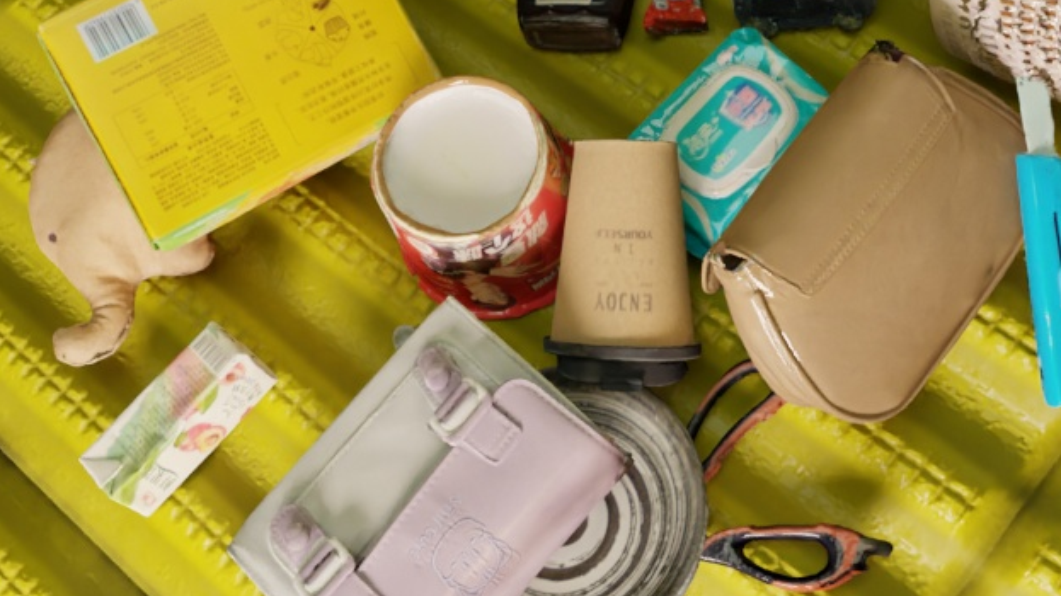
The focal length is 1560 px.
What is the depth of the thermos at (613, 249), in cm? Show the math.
Opposite edges: (622, 140), (621, 388)
True span across the line of sight: about 14.5 cm
Apparent span = sqrt((622 - 621)^2 + (388 - 140)^2) = 248 px
Depth = focal length * true span / apparent span = 1560 * 14.5 / 248 = 91.2 cm
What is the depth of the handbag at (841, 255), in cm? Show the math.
Opposite edges: (990, 91), (766, 383)
True span across the line of sight: about 20.7 cm
Apparent span = sqrt((990 - 766)^2 + (383 - 91)^2) = 368 px
Depth = focal length * true span / apparent span = 1560 * 20.7 / 368 = 87.8 cm
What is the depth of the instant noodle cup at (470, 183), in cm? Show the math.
Opposite edges: (484, 77), (484, 321)
True span across the line of sight: about 15.0 cm
Apparent span = 321 - 77 = 244 px
Depth = focal length * true span / apparent span = 1560 * 15.0 / 244 = 95.9 cm
